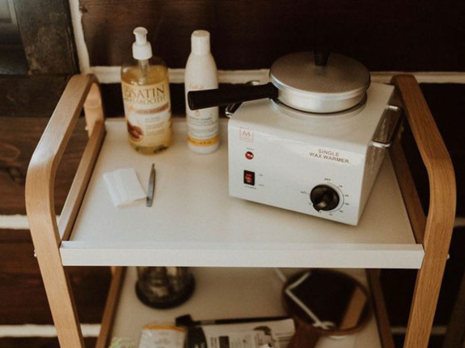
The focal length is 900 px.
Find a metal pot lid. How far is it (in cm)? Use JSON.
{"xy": [319, 75], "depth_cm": 134.0}
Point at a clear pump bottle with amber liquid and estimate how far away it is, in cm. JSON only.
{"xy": [147, 98], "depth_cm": 141.5}
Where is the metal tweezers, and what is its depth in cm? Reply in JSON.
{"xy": [151, 185], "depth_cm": 141.3}
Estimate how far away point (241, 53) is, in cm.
154.3
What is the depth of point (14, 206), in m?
1.704
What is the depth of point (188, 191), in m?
1.408
